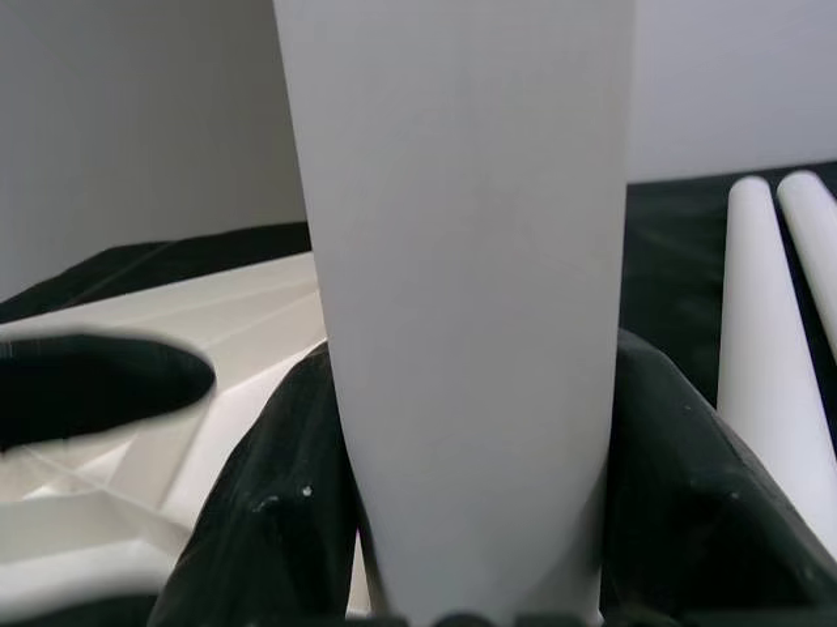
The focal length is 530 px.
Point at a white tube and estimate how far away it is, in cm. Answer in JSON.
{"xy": [461, 124], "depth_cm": 5.4}
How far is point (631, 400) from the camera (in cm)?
6.3
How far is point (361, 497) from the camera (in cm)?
6.6
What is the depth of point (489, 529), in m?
0.063
